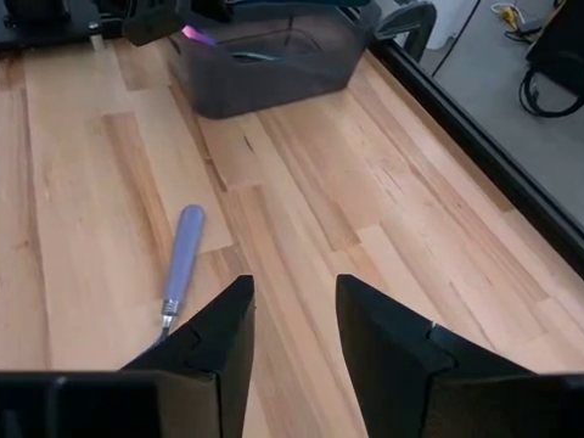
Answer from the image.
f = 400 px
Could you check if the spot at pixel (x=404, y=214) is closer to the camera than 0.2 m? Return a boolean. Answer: false
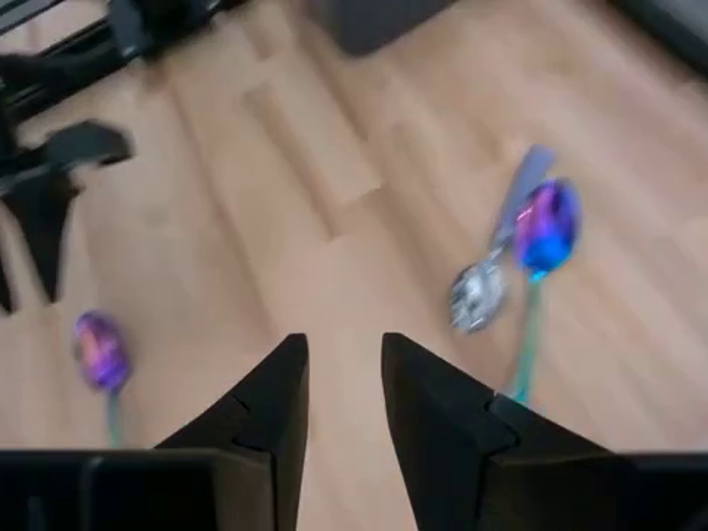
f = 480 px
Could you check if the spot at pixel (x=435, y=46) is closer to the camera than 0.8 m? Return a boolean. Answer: true
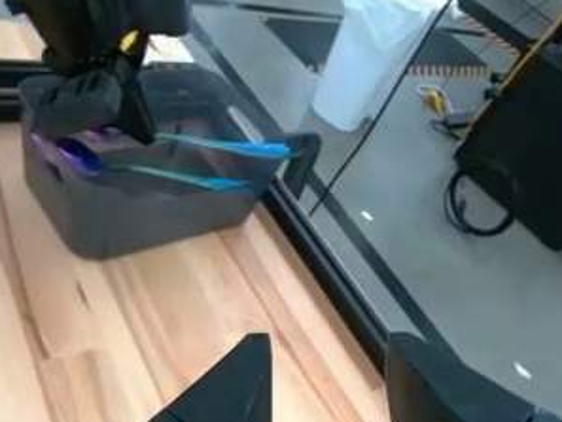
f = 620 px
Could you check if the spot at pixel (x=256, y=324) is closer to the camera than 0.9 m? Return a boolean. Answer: true
